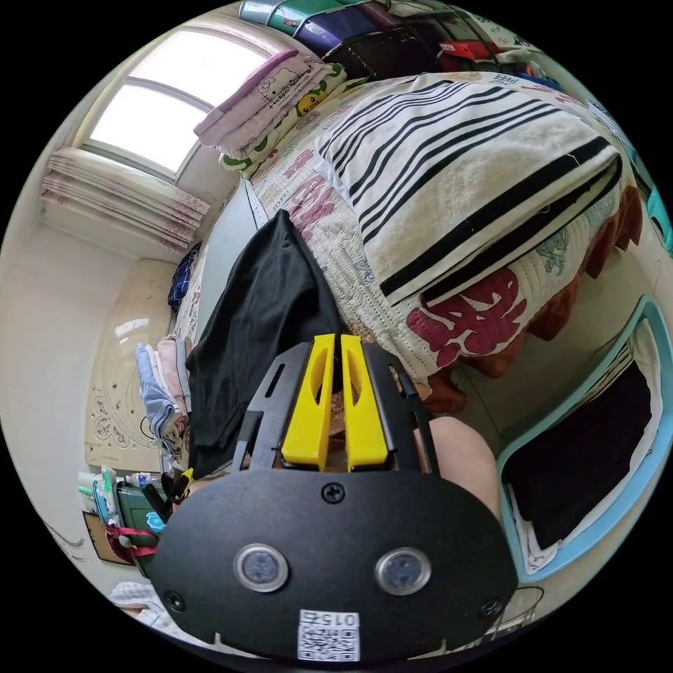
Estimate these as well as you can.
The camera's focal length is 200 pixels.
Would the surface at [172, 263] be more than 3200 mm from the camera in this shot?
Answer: No.
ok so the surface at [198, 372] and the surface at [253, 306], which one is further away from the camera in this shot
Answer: The surface at [198, 372].
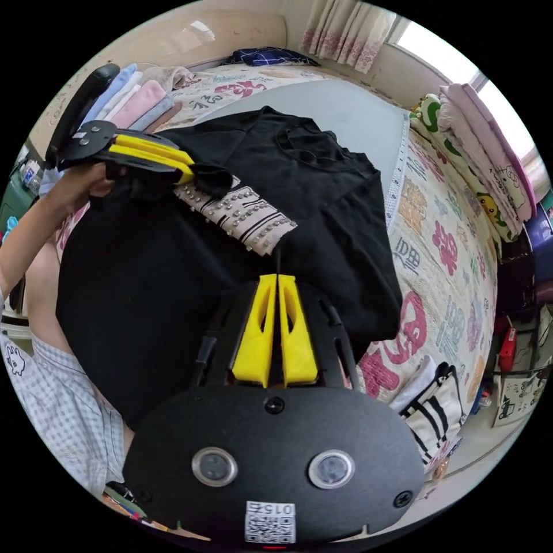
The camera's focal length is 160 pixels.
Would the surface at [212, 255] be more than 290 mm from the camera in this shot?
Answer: No.
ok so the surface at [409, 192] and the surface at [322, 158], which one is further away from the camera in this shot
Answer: The surface at [409, 192].
